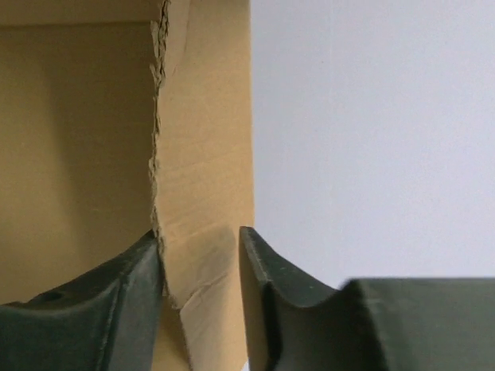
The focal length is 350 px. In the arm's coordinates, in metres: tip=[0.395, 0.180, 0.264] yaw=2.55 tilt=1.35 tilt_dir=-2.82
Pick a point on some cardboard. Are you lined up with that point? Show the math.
Cardboard: at (61, 107)
Going straight down, the gripper lands at: (40, 225)
Offset right in the image ≈ -0.001 m
Offset up in the image ≈ 0.061 m
Image right, in the arm's axes = (cos(yaw), sin(yaw)) = (cos(2.55), sin(2.55)) = (-0.830, 0.558)
Image up, in the arm's axes = (-sin(yaw), cos(yaw)) = (-0.558, -0.830)
Move = offset right · image right + offset up · image up = -0.001 · (-0.830, 0.558) + 0.061 · (-0.558, -0.830) = (-0.033, -0.051) m
New position = tip + move = (0.395, 0.180) + (-0.033, -0.051) = (0.362, 0.129) m
Distance to move = √((-0.033)² + (-0.051)²) = 0.061 m
Lined up (within 0.02 m)? 0.061 ≥ 0.02, so no
